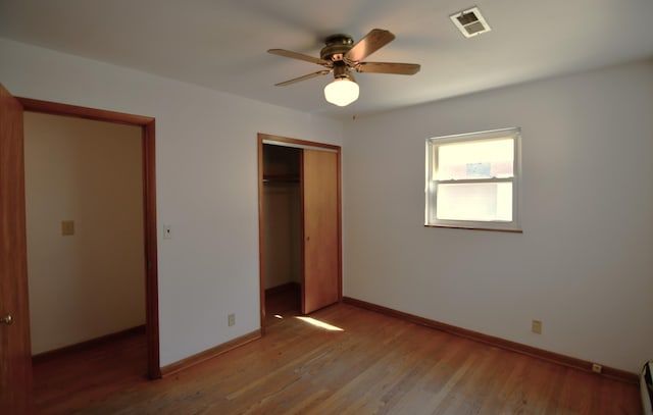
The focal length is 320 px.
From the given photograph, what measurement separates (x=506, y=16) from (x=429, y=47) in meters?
0.46

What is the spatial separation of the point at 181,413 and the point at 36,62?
2457 mm

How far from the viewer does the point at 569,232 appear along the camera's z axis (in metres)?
2.63

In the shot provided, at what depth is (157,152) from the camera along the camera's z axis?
253 centimetres

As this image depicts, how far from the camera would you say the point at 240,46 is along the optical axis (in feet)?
6.63

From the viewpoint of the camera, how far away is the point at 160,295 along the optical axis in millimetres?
2566

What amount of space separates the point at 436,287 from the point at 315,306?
1.48 metres

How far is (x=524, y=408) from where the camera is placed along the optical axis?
2178mm

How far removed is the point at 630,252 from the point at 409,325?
203cm

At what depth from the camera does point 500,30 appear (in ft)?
6.04

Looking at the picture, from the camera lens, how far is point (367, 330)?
344cm

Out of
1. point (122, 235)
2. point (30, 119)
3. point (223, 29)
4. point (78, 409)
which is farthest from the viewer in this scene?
point (122, 235)

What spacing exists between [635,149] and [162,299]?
3815 millimetres

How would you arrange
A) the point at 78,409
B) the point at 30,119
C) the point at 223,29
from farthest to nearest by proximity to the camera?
1. the point at 30,119
2. the point at 78,409
3. the point at 223,29

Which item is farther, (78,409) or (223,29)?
(78,409)

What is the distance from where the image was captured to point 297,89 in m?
2.86

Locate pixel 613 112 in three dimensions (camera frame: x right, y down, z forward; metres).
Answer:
(2.20, -0.73, 2.43)

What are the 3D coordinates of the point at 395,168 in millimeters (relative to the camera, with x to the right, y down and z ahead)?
(806, -453, 3715)

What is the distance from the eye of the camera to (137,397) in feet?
7.60

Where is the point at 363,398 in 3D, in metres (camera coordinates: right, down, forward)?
(0.27, 1.39, 2.31)

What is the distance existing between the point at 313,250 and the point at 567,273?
2.52m

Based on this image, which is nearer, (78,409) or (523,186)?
(78,409)
